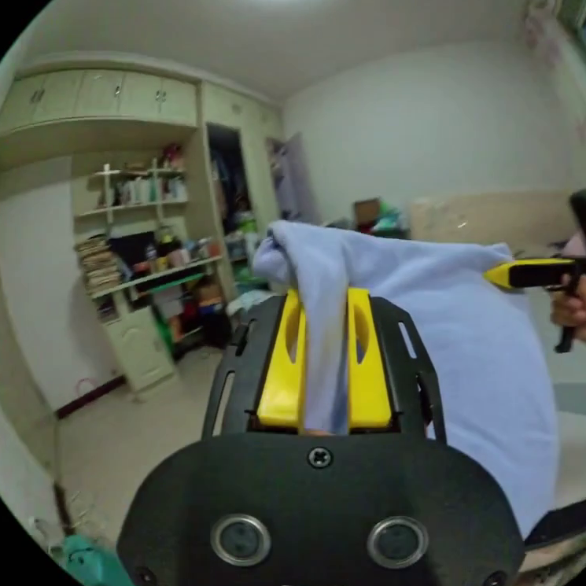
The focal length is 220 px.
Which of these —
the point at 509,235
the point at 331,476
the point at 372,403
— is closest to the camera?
the point at 331,476

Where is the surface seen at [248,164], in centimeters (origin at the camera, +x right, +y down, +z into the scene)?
(-47.9, -125.8, 197.3)

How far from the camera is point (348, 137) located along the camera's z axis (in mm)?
1939

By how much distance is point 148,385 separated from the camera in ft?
4.335

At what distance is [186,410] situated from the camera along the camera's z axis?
46.85 inches

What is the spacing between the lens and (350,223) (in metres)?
2.155

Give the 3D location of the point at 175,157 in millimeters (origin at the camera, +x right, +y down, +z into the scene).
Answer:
(-1187, -1281, 1772)

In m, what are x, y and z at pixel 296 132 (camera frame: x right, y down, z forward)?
(-0.023, -1.930, 2.263)

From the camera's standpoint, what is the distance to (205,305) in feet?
5.952

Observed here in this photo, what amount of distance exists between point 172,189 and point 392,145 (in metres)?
2.160

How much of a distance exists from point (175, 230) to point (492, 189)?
294.5 cm

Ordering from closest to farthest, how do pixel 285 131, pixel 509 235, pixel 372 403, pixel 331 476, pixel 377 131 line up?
pixel 331 476 → pixel 372 403 → pixel 509 235 → pixel 377 131 → pixel 285 131

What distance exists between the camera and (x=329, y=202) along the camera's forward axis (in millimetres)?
2319

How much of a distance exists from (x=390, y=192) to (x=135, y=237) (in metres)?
2.312

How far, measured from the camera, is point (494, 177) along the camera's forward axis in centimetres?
123.6

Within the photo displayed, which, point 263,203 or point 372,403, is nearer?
point 372,403

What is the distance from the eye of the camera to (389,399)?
0.209ft

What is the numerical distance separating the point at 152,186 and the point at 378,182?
2.162 metres

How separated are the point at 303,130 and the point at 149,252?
2129mm

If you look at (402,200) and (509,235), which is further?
(402,200)

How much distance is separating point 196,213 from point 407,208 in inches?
78.23

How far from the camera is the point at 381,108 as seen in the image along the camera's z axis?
1.631m
